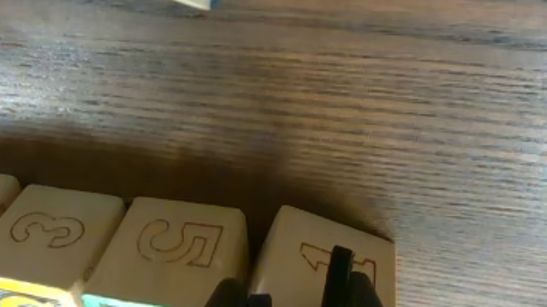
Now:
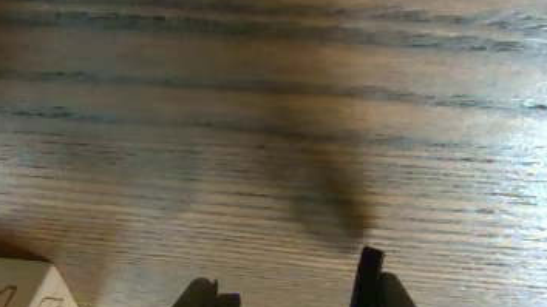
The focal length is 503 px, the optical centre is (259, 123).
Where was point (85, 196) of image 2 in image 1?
[459, 140]
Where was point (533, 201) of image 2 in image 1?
out of view
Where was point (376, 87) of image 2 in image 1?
out of view
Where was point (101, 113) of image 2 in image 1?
out of view
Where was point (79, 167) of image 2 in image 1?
[475, 105]
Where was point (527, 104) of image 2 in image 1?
out of view
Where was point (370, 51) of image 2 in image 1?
out of view
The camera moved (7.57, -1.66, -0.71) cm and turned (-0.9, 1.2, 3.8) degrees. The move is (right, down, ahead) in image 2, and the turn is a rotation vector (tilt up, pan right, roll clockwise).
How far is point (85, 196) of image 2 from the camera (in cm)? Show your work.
In image 1: (459, 140)
Lens distortion: small
Without the rotation = (459, 140) rotated by (0.9, -1.2, -3.8) degrees = (447, 119)
Shift in x = 447 - 85 = 362 px
Pixels from centre = 447 - 259 = 188 px
Depth = (focal length * move right - pixels from centre * move ahead) / shift = (503 * 7.57 - 188 * (-0.71)) / 362 = (3807.71 - (-133.48)) / 362 = 3941.19 / 362 = 10.9 cm
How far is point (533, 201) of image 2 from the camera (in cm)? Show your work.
In image 1: out of view, so can't triangulate
Estimated depth ~ 8.9 cm
